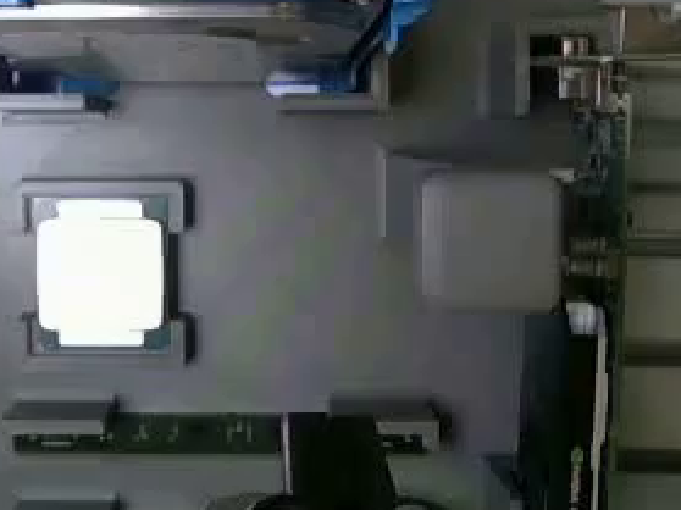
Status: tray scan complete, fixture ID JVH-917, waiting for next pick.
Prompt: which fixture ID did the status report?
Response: JVH-917

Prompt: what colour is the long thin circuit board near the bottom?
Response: It's dark green.

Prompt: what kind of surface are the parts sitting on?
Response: a flat grey surface with raised holders

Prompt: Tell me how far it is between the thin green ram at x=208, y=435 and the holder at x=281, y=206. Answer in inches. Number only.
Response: 3.3

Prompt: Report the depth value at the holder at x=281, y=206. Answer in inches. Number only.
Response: 13.1

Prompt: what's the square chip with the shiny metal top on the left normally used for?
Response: It's a processor, used to run a computer's instructions and calculations.

